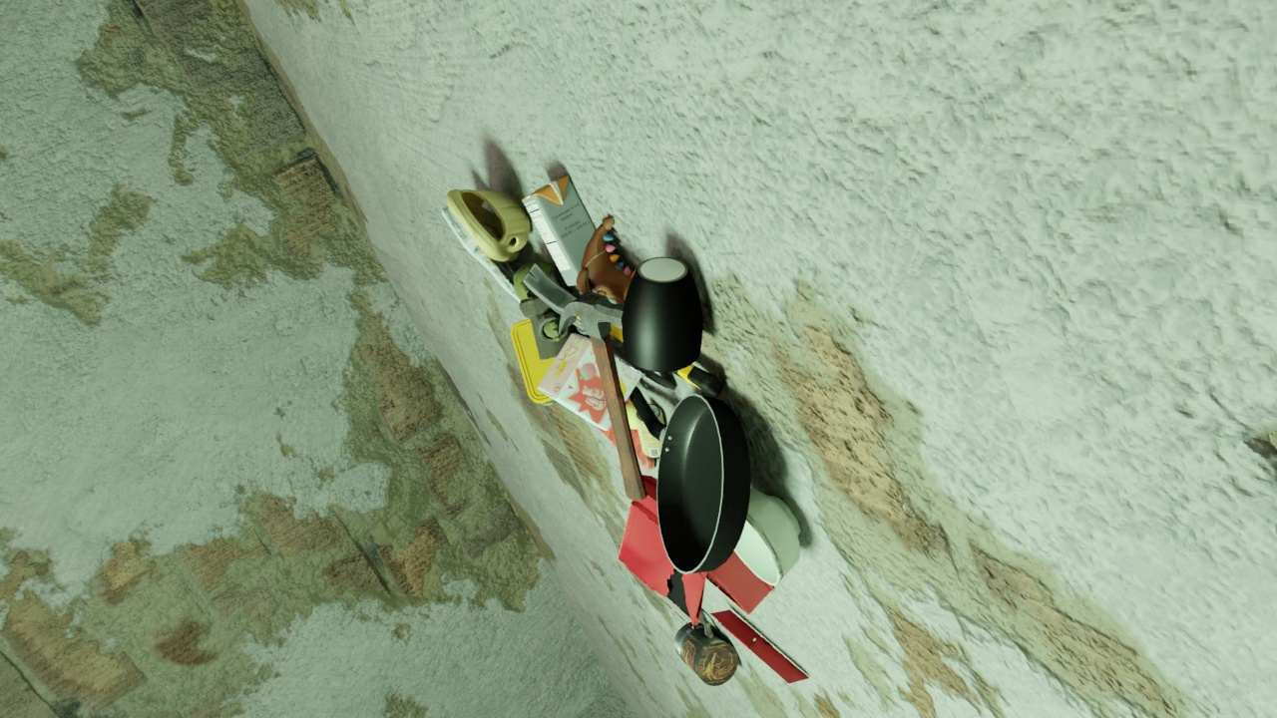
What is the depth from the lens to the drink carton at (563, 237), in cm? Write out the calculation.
Opposite edges: (529, 194), (575, 285)
Real size across the view ≈ 12.5 cm
Apparent size = √((575 − 529)² + (285 − 194)²) = 102 px
Focal length ≈ 920 px
Depth = focal length × real size ÷ apparent size = 920 × 12.5 ÷ 102 = 112.7 cm
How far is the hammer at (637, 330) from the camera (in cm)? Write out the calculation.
Opposite edges: (516, 273), (719, 393)
Real size across the view ≈ 28.7 cm
Apparent size = √((719 − 516)² + (393 − 273)²) = 236 px
Depth = focal length × real size ÷ apparent size = 920 × 28.7 ÷ 236 = 111.9 cm
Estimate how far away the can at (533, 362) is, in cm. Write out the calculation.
Opposite edges: (523, 320), (548, 404)
Real size across the view ≈ 14.0 cm
Apparent size = √((548 − 523)² + (404 − 320)²) = 88 px
Depth = focal length × real size ÷ apparent size = 920 × 14.0 ÷ 88 = 146.4 cm
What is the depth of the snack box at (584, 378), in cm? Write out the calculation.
Opposite edges: (562, 347), (631, 392)
Real size across the view ≈ 11.3 cm
Apparent size = √((631 − 562)² + (392 − 347)²) = 82 px
Depth = focal length × real size ÷ apparent size = 920 × 11.3 ÷ 82 = 126.8 cm
